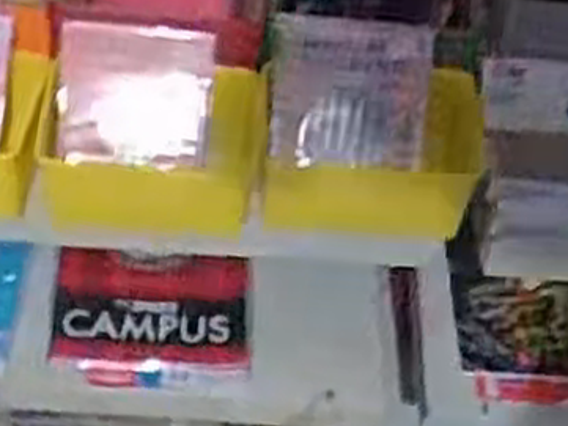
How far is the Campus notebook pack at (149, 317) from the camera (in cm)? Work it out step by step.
Edges: (50, 319), (250, 320)
Actual span ~ 18.2 cm
Apparent span = sqrt((250 - 50)**2 + (320 - 319)**2) = 200 px
Focal length ~ 1210 px
Depth = focal length * actual span / apparent span = 1210 * 18.2 / 200 = 110.1 cm
